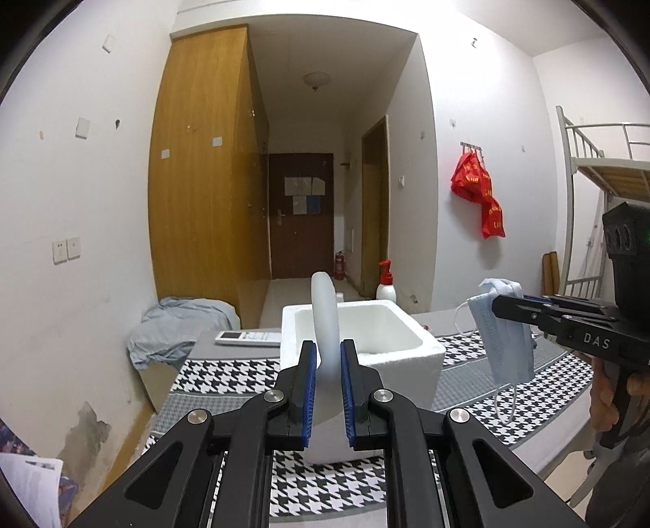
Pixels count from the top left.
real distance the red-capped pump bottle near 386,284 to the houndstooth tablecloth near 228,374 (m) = 0.385
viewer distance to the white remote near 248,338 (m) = 0.582
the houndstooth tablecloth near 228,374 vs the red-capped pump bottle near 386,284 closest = houndstooth tablecloth
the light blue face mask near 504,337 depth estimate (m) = 0.171
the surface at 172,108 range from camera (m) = 1.098
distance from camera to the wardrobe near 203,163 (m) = 1.254
